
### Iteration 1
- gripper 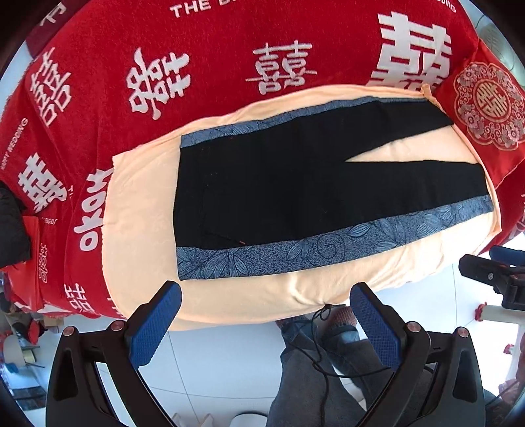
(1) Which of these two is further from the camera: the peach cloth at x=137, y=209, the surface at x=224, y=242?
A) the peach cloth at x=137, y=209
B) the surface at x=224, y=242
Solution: A)
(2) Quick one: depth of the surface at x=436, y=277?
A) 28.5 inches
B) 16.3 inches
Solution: A)
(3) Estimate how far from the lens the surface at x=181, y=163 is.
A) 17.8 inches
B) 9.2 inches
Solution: A)

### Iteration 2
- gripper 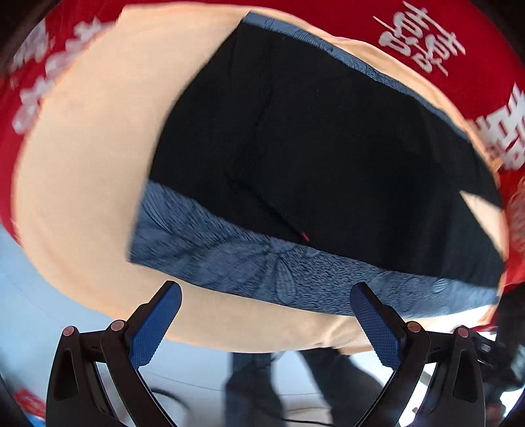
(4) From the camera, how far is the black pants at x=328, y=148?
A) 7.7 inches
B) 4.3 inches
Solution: A)
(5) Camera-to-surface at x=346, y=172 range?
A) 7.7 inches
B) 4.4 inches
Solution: A)

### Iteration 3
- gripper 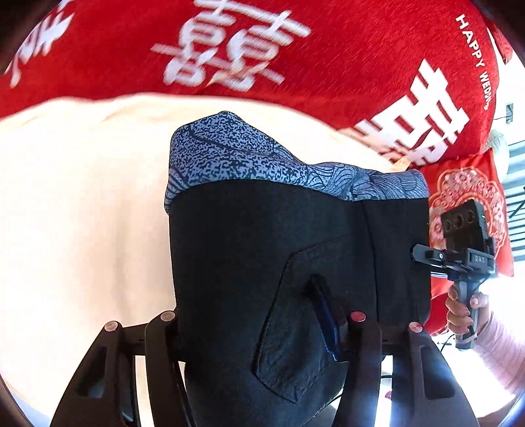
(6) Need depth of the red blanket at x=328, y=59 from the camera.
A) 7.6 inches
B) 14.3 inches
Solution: A)
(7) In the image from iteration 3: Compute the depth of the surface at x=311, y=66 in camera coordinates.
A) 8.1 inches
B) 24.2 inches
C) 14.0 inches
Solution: A)
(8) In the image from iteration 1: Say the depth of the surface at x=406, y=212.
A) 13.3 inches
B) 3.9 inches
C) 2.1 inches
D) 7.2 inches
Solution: A)
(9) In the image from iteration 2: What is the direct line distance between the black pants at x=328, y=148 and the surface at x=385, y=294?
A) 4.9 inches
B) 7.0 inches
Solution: B)
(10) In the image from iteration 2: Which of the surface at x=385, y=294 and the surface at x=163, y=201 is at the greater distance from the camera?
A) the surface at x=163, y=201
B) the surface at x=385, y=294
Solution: B)
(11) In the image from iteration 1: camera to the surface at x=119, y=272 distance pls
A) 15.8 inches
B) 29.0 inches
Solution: A)
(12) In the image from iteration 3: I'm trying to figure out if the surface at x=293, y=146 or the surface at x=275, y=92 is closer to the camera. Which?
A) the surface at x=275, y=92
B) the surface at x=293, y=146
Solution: A)
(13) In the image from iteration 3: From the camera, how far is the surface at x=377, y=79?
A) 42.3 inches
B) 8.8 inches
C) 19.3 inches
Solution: B)
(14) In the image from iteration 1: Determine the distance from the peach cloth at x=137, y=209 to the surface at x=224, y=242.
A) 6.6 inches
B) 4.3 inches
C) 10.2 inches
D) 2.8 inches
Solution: C)
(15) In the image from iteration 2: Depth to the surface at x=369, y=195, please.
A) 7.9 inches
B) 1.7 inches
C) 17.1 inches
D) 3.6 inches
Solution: A)
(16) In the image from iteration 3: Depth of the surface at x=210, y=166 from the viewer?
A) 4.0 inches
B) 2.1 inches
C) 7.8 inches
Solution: A)
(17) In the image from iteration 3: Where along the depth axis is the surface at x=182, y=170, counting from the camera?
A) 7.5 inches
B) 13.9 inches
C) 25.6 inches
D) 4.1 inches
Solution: D)
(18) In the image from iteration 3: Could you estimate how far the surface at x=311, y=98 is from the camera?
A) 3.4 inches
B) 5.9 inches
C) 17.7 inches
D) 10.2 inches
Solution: D)
